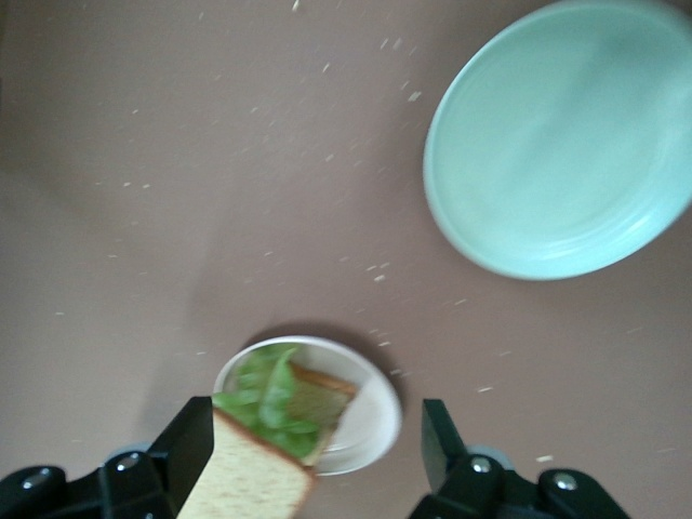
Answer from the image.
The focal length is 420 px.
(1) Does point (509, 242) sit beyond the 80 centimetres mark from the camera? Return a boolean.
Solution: False
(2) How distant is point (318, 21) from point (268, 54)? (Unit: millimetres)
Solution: Approximately 45 millimetres.
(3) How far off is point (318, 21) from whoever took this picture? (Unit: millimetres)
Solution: Looks like 304 millimetres.
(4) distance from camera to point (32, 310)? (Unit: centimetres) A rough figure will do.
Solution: The depth is 47 centimetres.
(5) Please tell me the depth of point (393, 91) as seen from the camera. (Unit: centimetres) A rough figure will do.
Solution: Approximately 32 centimetres.
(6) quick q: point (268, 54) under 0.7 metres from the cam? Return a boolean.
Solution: True
